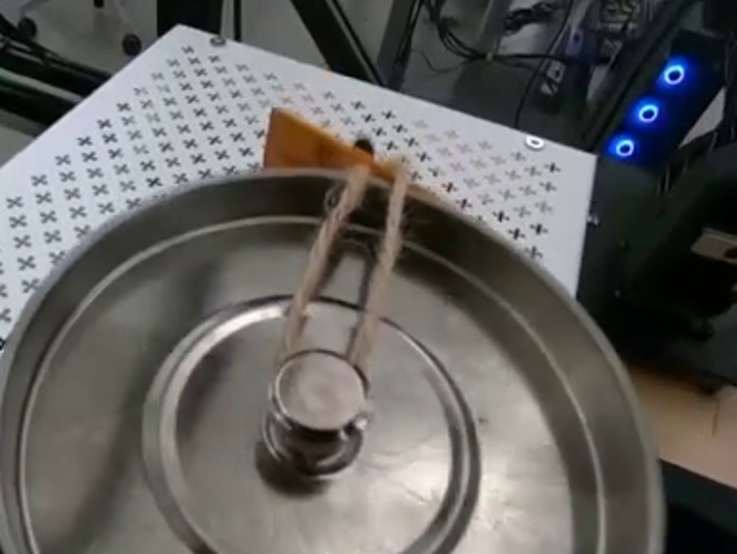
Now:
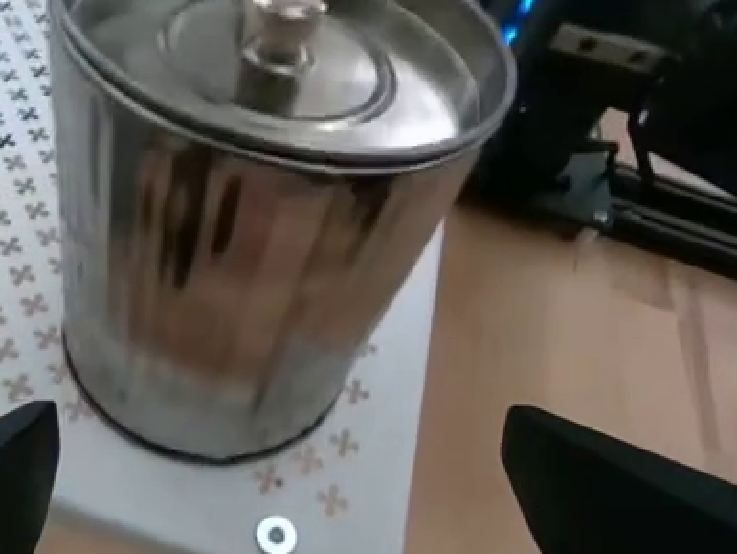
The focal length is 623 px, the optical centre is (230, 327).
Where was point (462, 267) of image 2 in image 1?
hidden
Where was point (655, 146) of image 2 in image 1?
out of view
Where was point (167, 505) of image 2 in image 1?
out of view
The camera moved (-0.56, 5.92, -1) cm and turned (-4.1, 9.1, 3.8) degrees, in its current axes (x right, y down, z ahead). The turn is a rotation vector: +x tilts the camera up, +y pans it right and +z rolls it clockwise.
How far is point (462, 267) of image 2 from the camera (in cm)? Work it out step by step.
In image 1: hidden, so can't triangulate
Depth by eye ≈ 42.5 cm
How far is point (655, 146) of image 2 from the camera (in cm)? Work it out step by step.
In image 1: out of view, so can't triangulate
Depth by eye ≈ 26.7 cm
